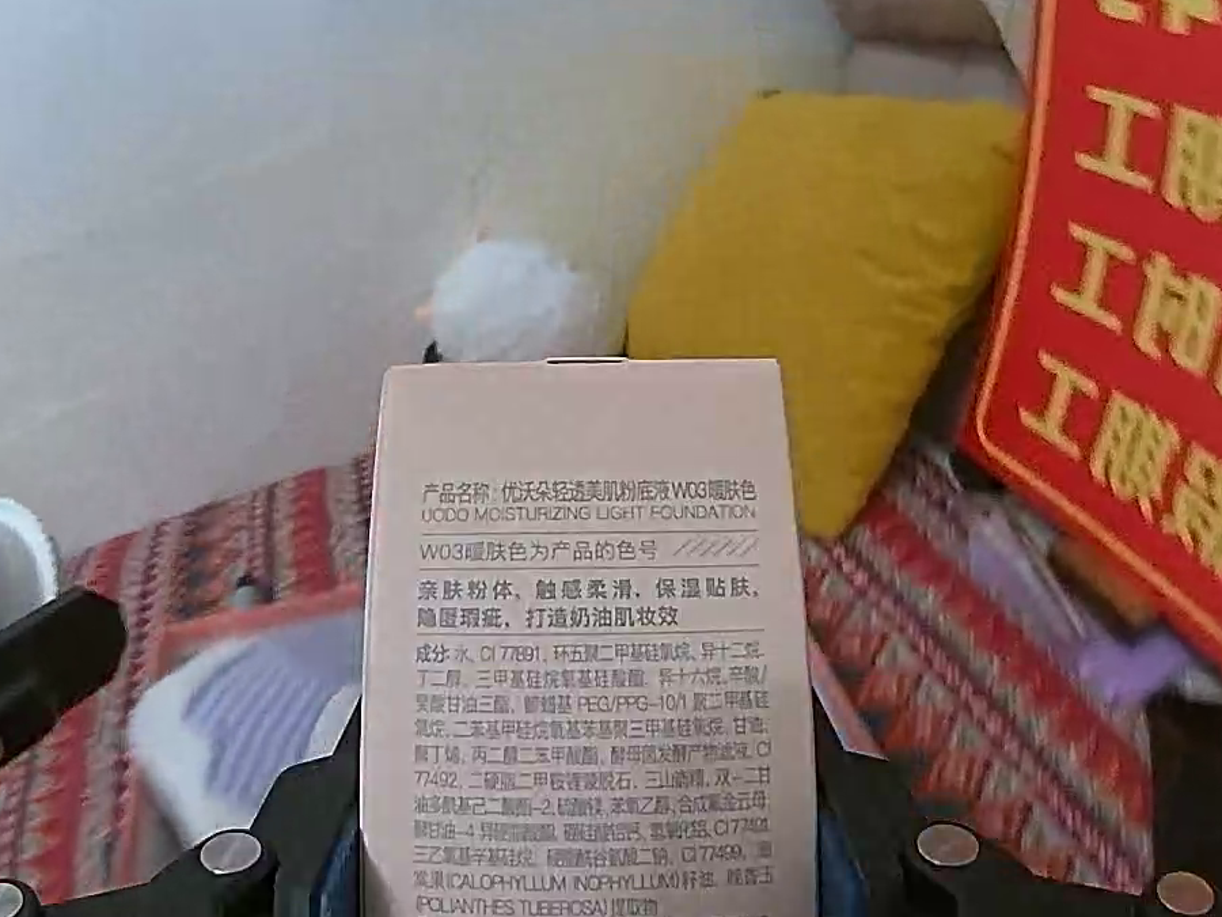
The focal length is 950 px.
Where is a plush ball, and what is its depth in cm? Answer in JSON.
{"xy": [505, 300], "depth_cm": 80.4}
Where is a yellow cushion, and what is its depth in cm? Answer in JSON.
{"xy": [837, 239], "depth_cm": 68.5}
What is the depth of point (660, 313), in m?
0.84
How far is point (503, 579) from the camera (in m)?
0.09
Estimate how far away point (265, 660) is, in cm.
41.6
